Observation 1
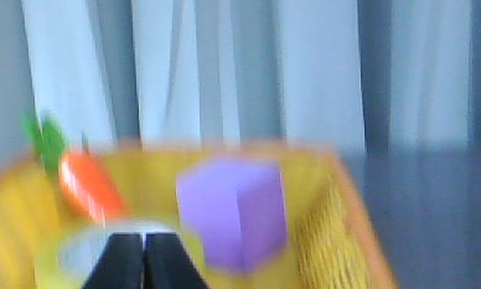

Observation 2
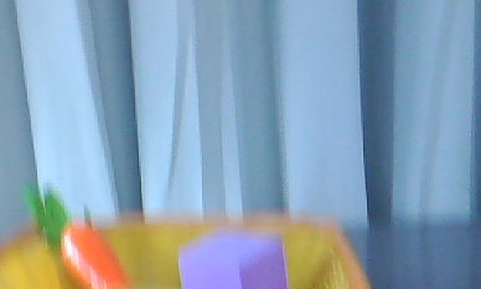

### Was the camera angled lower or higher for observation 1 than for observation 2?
lower

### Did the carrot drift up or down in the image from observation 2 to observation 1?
up

